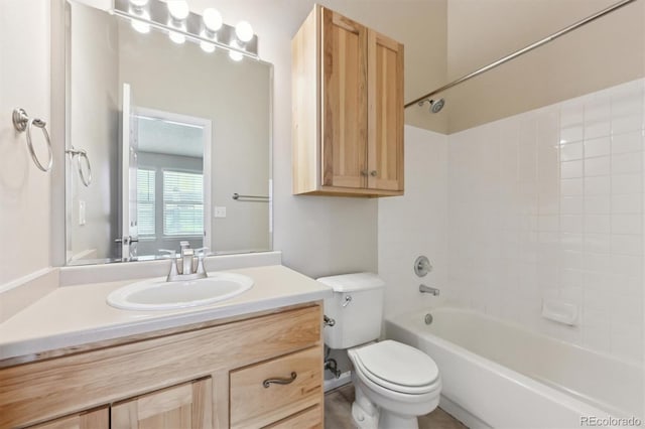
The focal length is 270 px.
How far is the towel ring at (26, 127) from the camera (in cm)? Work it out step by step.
Edges: (16, 108), (50, 170)
True span ~ 20.1 cm
Apparent span = sqrt((50 - 16)**2 + (170 - 108)**2) = 71 px
Distance = focal length * true span / apparent span = 270 * 20.1 / 71 = 76.4 cm
